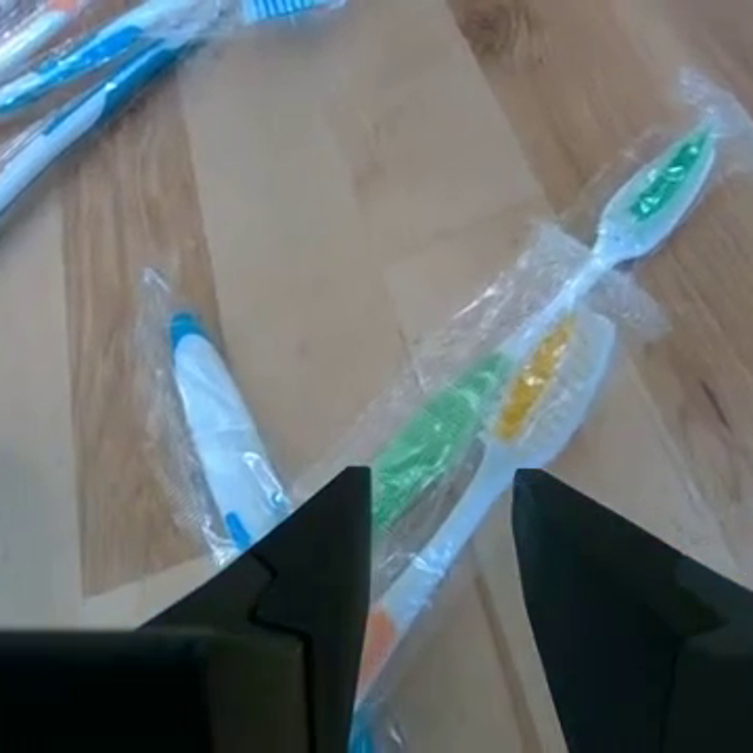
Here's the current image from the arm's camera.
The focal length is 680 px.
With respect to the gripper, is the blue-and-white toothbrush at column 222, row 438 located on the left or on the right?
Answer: left
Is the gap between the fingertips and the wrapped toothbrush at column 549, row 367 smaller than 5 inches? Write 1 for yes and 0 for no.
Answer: 1
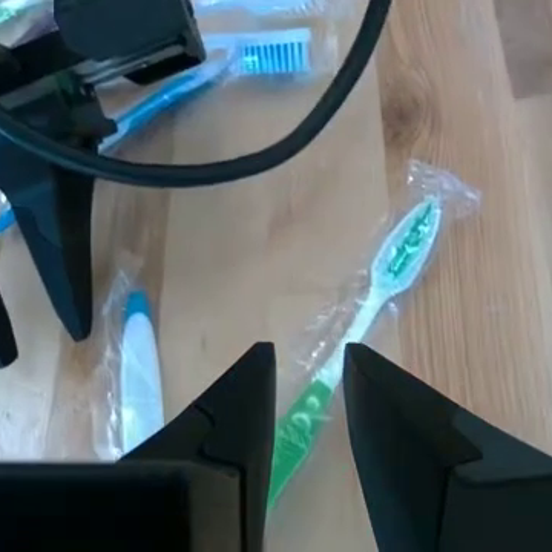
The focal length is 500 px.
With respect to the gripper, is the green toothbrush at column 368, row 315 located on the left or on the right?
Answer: right
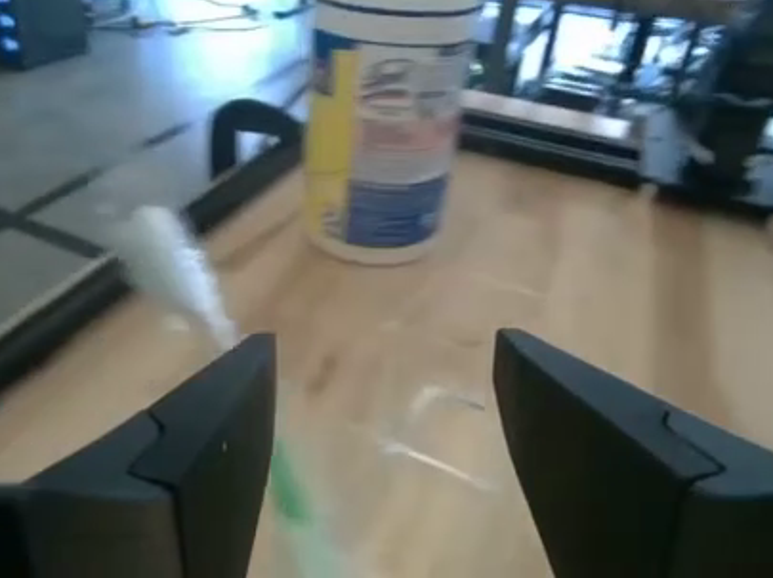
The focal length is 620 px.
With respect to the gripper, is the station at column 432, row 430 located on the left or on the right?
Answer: right
